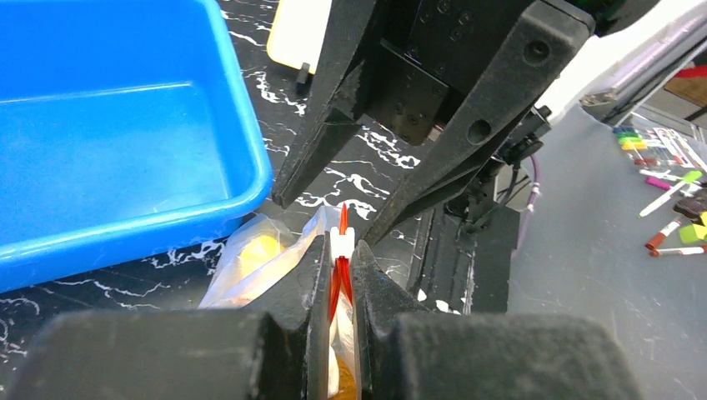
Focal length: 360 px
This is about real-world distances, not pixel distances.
### How far from point 554,222 is point 666,357? A rough figure will do.
22 centimeters.

### what is distance of point 128,157 to the camera
A rough figure will do.
44 centimeters.

### What's the spatial distance between point 128,157 and point 284,37? A rough figure will do.
27 centimeters.

### How far from the camera would you say point 592,317 is? A rough figure will do.
48 centimeters.

### depth of point 284,37
A rough figure will do.
53 centimeters.

